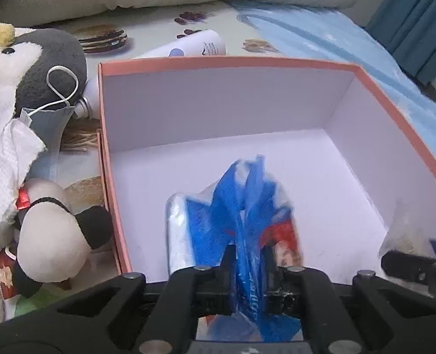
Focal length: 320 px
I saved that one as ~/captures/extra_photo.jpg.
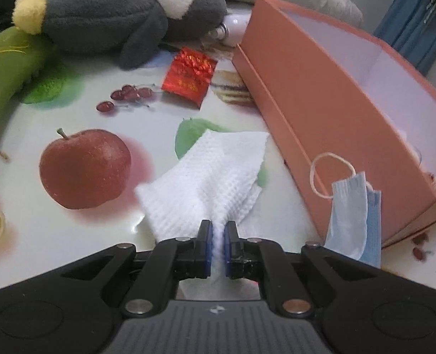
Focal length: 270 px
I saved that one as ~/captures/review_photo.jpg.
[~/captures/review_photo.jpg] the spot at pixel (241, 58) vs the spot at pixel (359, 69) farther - the spot at pixel (359, 69)
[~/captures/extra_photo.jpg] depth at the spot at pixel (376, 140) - 14 in
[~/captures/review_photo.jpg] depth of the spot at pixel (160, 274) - 3 in
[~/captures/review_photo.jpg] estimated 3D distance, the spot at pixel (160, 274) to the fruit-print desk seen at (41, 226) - 6 in
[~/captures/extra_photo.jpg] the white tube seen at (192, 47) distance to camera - 16 in
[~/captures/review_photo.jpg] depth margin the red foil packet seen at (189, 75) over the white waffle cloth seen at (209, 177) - 5 in
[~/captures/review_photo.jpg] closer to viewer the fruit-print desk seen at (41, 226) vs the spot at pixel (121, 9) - the fruit-print desk seen at (41, 226)
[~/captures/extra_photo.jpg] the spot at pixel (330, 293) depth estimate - 3 in
